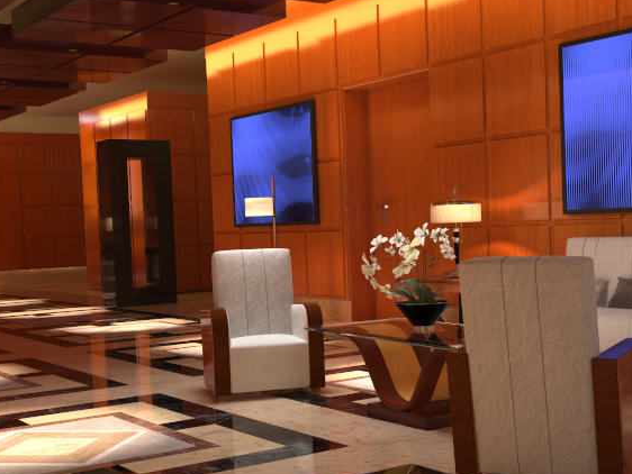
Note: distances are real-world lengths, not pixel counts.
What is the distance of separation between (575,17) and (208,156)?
34.3ft

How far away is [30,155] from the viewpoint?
25938 mm

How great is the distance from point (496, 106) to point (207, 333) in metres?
3.94

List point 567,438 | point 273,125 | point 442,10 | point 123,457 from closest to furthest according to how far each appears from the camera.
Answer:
1. point 567,438
2. point 123,457
3. point 442,10
4. point 273,125

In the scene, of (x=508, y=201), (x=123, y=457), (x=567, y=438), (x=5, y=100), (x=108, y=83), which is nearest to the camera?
(x=567, y=438)

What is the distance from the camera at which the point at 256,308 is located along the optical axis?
271 inches

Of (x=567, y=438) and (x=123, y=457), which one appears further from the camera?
(x=123, y=457)

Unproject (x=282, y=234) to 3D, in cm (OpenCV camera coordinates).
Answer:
(-41, -3, 1244)

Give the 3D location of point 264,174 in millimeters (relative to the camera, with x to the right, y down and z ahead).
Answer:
(-640, -784, 12648)

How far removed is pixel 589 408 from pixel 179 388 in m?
3.89

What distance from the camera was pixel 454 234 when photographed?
880cm

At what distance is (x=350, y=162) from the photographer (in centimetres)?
1134

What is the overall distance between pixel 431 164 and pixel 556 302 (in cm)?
684

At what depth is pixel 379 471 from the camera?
445 cm

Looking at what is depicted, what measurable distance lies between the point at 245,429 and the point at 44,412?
155 centimetres

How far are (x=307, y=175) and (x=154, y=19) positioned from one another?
8.51 feet

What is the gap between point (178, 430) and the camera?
5574mm

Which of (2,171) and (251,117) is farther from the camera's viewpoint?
(2,171)

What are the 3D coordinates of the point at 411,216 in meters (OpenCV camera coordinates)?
(1.04, -0.23, 10.88)

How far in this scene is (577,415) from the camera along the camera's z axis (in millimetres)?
3828

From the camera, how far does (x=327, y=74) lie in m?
11.5

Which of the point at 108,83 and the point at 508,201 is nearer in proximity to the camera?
the point at 508,201

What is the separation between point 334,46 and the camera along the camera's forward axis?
11335 mm
